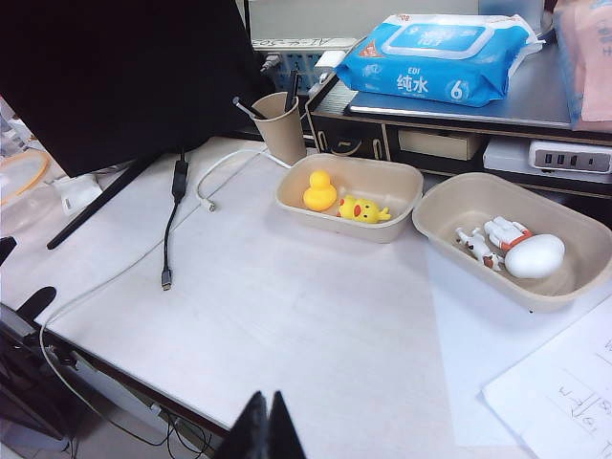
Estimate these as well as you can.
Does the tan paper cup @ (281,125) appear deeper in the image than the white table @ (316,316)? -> yes
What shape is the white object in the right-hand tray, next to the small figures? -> It is smooth and rounded, like an egg.
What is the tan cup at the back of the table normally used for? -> It is normally used for holding pens and similar items.
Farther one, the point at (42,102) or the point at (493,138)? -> the point at (42,102)
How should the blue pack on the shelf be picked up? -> Grip it gently, since it's soft.
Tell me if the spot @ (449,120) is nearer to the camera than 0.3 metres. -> no
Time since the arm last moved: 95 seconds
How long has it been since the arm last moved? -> It has been 95 seconds since the arm last moved.
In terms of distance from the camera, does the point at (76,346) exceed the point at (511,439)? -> yes
